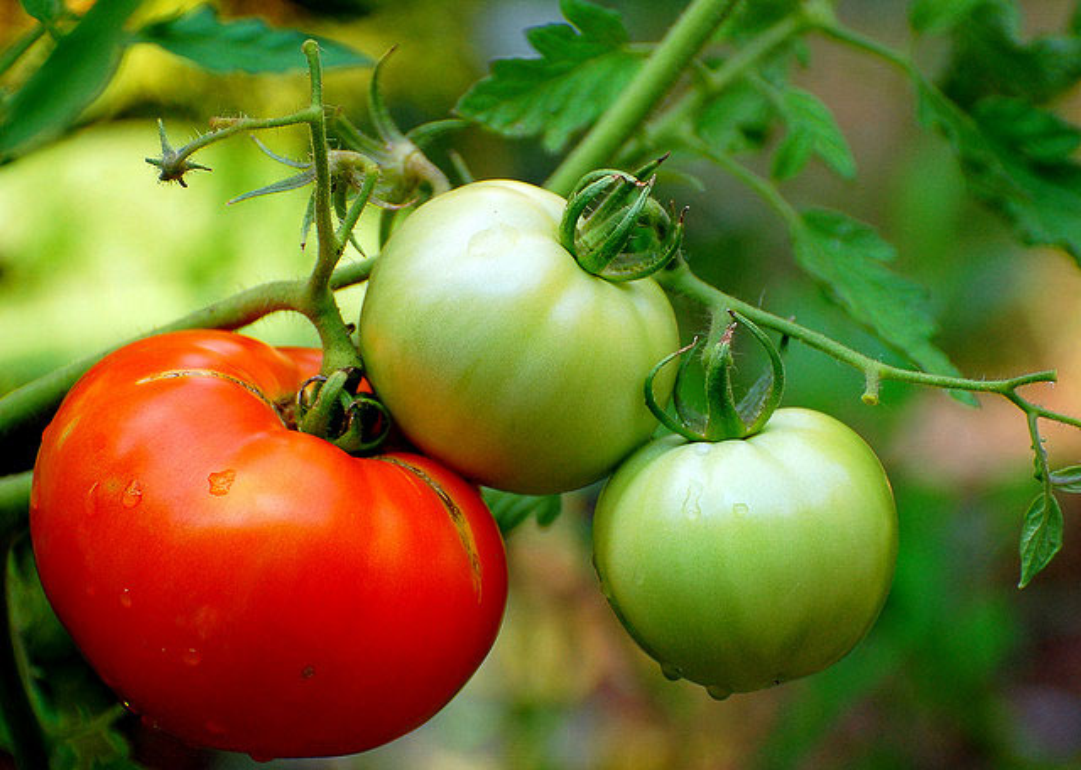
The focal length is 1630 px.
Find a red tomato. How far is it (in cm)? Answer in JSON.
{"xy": [257, 554], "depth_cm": 29.3}
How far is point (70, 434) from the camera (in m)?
0.31
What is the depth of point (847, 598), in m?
0.31
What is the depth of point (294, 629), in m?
0.30
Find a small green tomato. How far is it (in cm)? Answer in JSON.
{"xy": [749, 551], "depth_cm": 30.3}
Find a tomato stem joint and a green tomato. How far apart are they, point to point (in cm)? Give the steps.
Tomato stem joint: at (722, 389), depth ≈ 31.6 cm
Green tomato: at (512, 343), depth ≈ 30.4 cm
Gap across the image ≈ 4.1 cm
Depth gap = 31.6 - 30.4 = 1.2 cm
Distance = sqrt(gap across the image^2 + depth gap^2) = sqrt(4.1^2 + 1.2^2) = 4.3 cm
